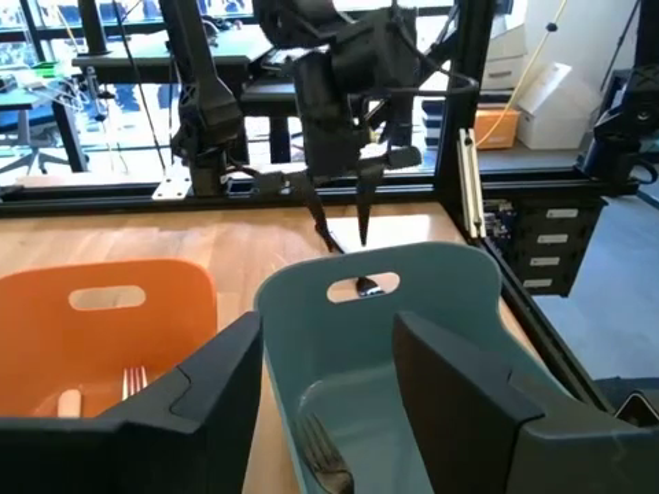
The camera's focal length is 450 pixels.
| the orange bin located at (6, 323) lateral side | Left. |
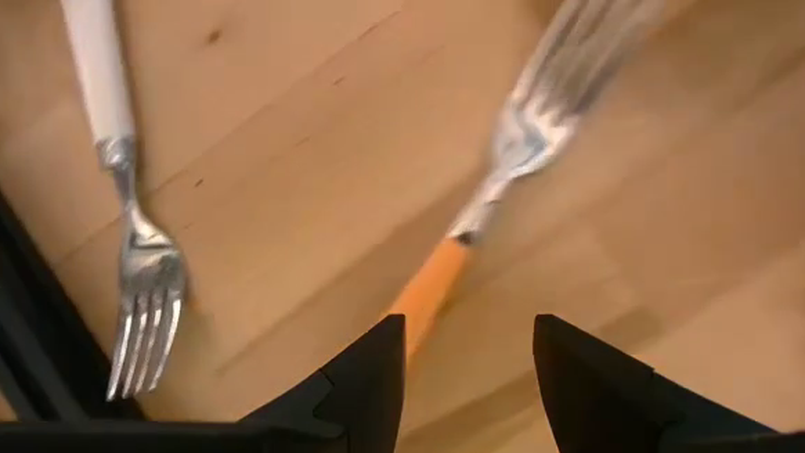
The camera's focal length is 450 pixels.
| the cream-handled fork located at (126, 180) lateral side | Left. |
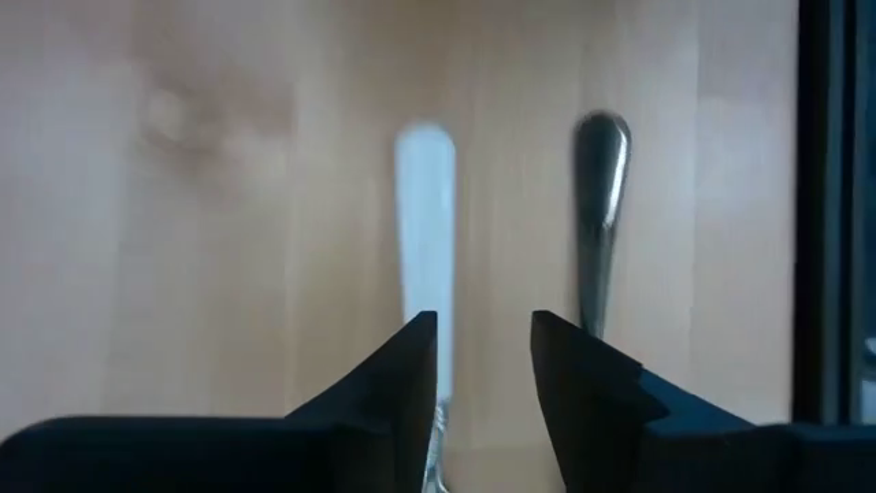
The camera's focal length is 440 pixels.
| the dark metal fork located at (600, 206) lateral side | Right. |
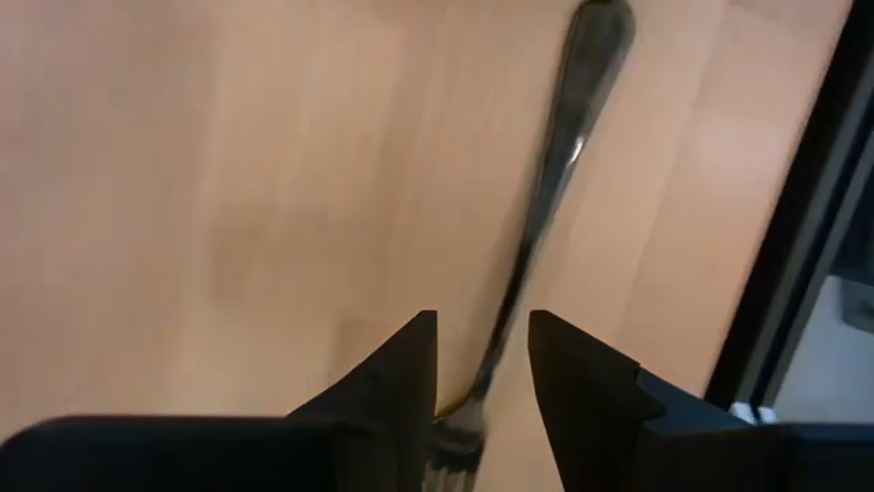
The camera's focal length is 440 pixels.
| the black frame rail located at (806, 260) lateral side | Right. |
